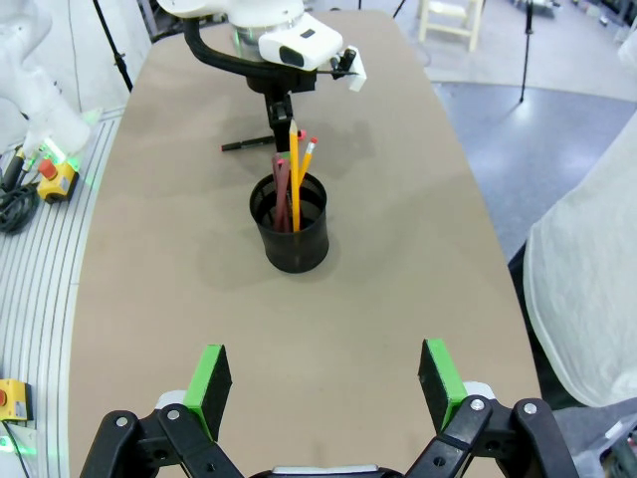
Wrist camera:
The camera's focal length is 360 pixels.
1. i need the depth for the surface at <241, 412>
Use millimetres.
approximately 368 mm
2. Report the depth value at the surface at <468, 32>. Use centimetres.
approximately 215.8 cm
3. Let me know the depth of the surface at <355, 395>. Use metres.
approximately 0.373 m
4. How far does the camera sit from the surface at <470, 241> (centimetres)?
approximately 45.5 cm
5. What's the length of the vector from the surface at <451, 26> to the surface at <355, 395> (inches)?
approximately 114.0 in
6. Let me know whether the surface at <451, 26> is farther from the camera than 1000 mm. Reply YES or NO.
YES
